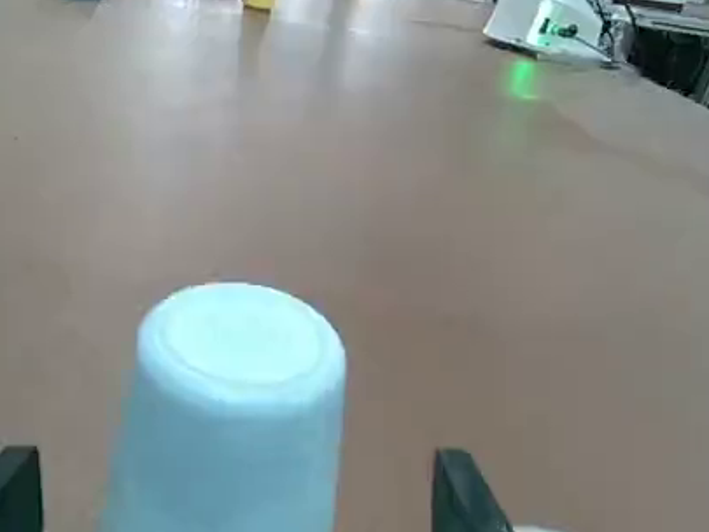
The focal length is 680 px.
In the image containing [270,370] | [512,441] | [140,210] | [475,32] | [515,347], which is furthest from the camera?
[475,32]

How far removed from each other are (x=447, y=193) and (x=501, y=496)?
307mm

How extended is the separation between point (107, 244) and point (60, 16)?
620 millimetres

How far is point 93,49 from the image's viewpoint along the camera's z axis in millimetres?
719

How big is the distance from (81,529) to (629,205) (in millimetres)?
515

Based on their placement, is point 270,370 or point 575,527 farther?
point 575,527

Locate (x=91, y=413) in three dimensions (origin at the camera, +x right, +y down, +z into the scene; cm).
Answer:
(-10.2, 5.7, 25.5)

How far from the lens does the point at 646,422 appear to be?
0.33 metres

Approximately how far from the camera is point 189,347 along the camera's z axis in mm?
167

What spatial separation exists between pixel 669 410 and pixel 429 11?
1.34 metres

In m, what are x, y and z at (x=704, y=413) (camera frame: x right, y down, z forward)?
(0.166, 0.070, 0.346)

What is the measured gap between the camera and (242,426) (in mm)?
162

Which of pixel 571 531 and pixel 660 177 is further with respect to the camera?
pixel 660 177

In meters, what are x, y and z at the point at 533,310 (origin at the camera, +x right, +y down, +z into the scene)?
(0.100, 0.025, 0.401)

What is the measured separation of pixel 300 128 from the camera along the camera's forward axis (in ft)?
2.01

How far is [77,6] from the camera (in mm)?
914

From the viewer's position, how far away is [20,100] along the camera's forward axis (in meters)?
0.54

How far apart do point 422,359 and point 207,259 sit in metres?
0.13

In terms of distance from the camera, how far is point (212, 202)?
1.449 ft

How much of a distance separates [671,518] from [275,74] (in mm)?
624

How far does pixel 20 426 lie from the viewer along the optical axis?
0.24 m

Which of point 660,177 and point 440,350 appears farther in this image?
point 660,177

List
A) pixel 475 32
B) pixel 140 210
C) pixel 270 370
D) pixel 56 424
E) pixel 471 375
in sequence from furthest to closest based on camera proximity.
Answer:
pixel 475 32, pixel 140 210, pixel 471 375, pixel 56 424, pixel 270 370
